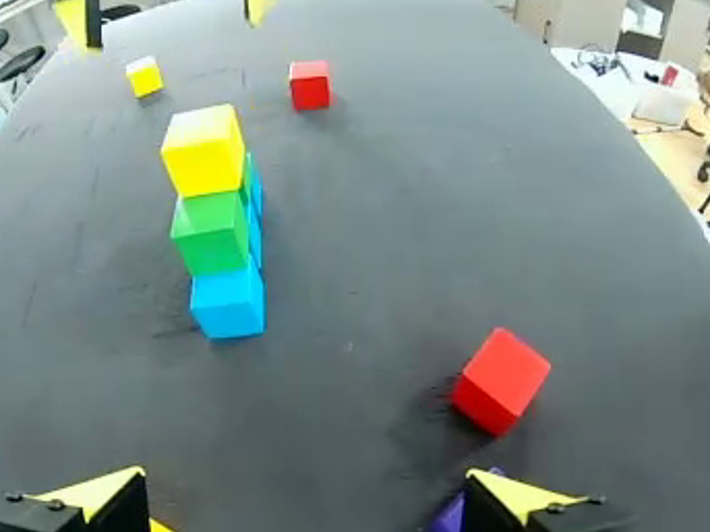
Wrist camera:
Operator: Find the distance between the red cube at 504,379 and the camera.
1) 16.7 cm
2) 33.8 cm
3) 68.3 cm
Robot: 1)
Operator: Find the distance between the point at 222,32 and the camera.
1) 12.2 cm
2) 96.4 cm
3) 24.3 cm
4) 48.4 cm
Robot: 4)
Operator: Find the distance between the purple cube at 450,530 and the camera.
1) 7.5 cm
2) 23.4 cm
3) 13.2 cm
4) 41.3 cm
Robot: 3)
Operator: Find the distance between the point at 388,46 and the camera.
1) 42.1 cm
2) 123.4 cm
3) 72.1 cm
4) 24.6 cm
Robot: 1)
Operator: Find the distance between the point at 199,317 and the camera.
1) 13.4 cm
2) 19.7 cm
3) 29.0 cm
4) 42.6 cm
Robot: 2)
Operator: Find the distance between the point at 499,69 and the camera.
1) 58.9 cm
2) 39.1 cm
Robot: 2)
